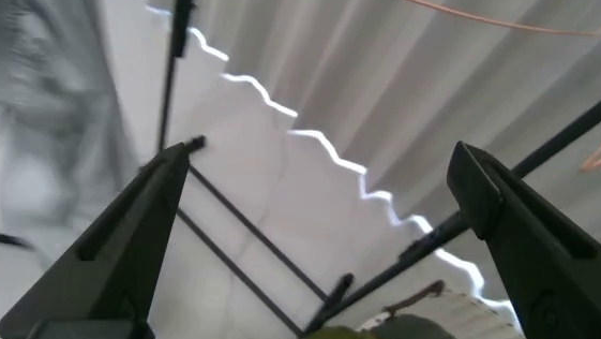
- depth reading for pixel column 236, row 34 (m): 1.5
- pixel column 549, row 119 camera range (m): 1.0
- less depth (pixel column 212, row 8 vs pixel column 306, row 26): pixel column 306, row 26
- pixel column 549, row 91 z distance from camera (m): 1.0
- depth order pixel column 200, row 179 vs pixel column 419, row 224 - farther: pixel column 419, row 224
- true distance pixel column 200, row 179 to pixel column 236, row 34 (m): 0.7
